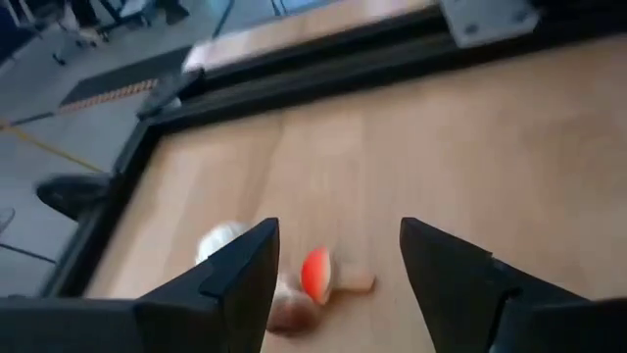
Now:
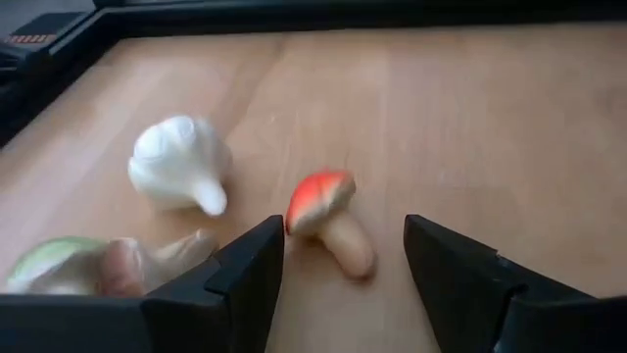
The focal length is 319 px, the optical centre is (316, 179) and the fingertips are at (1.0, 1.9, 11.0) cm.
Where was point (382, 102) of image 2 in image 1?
[363, 165]
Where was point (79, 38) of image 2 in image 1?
[136, 153]
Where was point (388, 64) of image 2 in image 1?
[365, 126]
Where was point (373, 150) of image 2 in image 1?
[360, 211]
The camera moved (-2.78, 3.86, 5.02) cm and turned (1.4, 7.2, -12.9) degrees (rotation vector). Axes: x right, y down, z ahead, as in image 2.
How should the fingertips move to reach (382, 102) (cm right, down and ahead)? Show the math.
Match in image 1: (363, 165)
Lens distortion: small
Without the rotation = (363, 165) rotated by (-1.4, -7.2, 12.9) degrees = (324, 179)
Shift in y = 179 − 102 = 77 px
Pixels from centre = 179 − 179 = 0 px
Depth = (focal length × move down − pixels from centre × move ahead) ÷ shift = (319 × 3.86 − 0 × 5.02) ÷ 77 = (1231.34 − 0) ÷ 77 = 1231.34 ÷ 77 = 16.0 cm
Right of the camera = (x − centre x) × depth ÷ focal length = (382 − 316) × 16.0 ÷ 319 = 3.3 cm
Down from the camera = (y − centre y) × depth ÷ focal length = (102 − 179) × 16.0 ÷ 319 = -3.9 cm
From the fingertips = (right, down, depth) − fingertips = (3.3, -3.9, 16.0) − (1.0, 1.9, 11.0) = (2.3, -5.8, 5.0) cm
Is that point where the fingertips would close? no
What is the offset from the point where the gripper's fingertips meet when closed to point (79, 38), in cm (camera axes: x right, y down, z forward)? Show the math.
Match in image 1: (136, 153)
Lens distortion: small
Without the rotation = (136, 153) rotated by (-1.4, -7.2, 12.9) degrees = (91, 112)
Shift in y = 112 − 38 = 74 px
Pixels from centre = 112 − 179 = -67 px
Depth = (focal length × move down − pixels from centre × move ahead) ÷ shift = (319 × 3.86 − (-67) × 5.02) ÷ 74 = (1231.34 − (-336.34)) ÷ 74 = 1567.68 ÷ 74 = 21.2 cm
Right of the camera ≈ -15.9 cm
Down from the camera ≈ -9.5 cm
From the fingertips = (right, down, depth) − fingertips = (-15.9, -9.5, 21.2) − (1.0, 1.9, 11.0) = (-16.9, -11.4, 10.2) cm
Is that point where the fingertips would close? no
